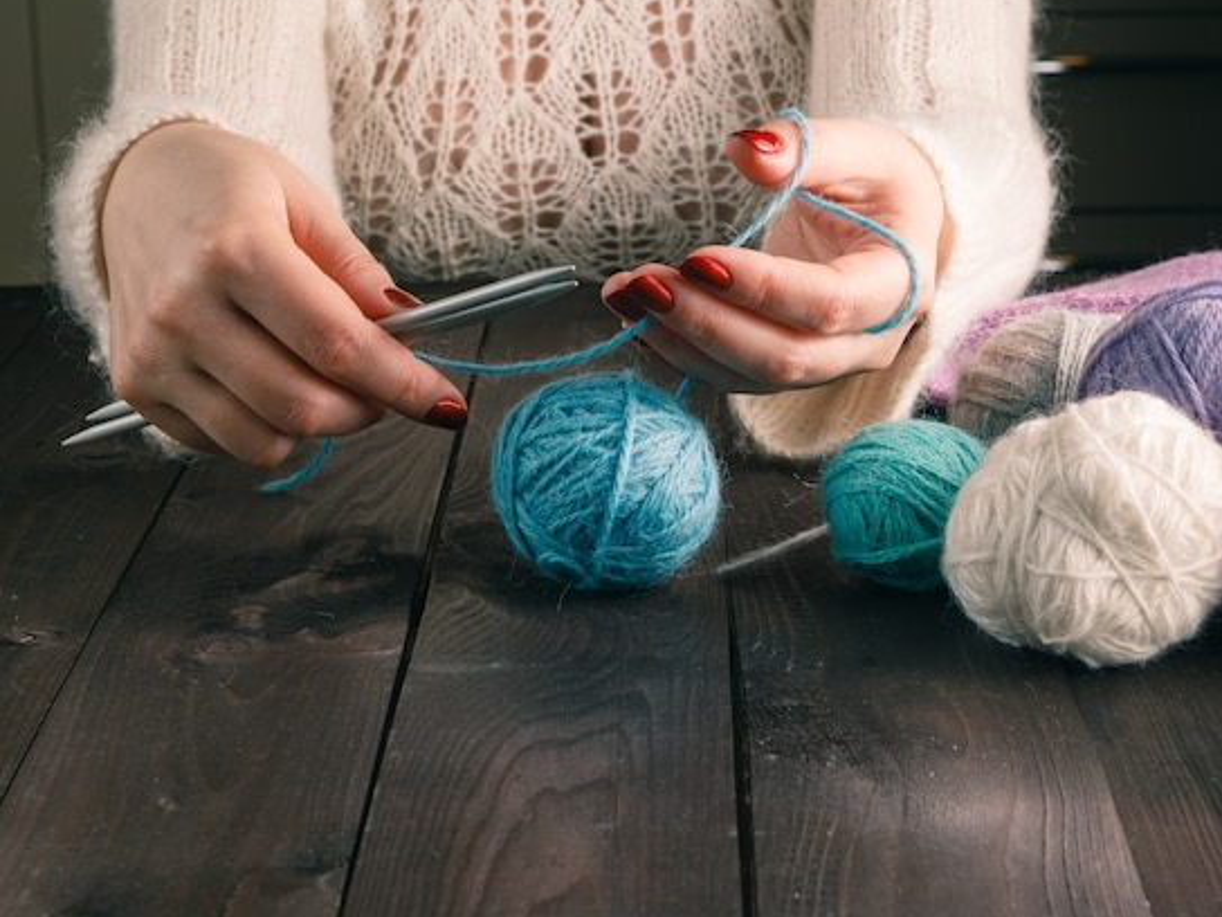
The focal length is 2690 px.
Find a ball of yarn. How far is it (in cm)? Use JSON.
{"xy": [1097, 531], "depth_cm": 85.9}
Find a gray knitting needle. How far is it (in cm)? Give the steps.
Location: (394, 324)
Edges: (66, 441), (573, 270)
Span in pixels = sqrt((573 - 66)^2 + (441 - 270)^2) = 535 px
Actual span ≈ 17.9 cm
Depth = focal length * actual span / span in pixels = 2690 * 17.9 / 535 = 90.0 cm
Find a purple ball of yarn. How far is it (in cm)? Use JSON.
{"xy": [1205, 358], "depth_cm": 92.5}
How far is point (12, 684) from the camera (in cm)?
84.8
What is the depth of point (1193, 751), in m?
0.807
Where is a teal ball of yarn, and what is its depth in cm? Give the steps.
Location: (605, 482)
Edges: (499, 437), (715, 527)
Span in pixels = sqrt((715 - 499)^2 + (527 - 437)^2) = 234 px
Actual span ≈ 7.8 cm
Depth = focal length * actual span / span in pixels = 2690 * 7.8 / 234 = 89.7 cm
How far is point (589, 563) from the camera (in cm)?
89.8
